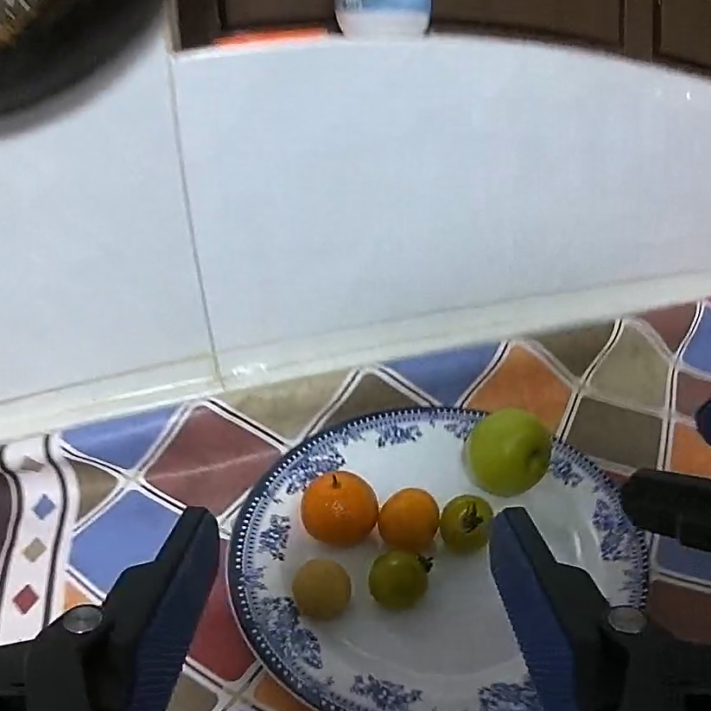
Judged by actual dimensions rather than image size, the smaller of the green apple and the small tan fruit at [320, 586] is the small tan fruit.
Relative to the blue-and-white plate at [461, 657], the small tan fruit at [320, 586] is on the left in the image.
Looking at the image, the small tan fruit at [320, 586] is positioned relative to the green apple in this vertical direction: down.
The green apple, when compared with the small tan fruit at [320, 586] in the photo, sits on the right.
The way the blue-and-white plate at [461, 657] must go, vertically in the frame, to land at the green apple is up.
